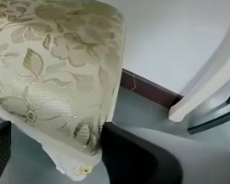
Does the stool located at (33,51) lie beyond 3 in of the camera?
Yes.

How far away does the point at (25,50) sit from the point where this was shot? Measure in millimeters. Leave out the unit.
88

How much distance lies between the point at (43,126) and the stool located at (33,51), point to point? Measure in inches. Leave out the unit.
2.5

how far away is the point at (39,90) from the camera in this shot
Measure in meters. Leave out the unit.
0.087

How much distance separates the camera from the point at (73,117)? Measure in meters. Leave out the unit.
0.093

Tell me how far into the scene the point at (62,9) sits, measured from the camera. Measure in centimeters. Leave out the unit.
12.5

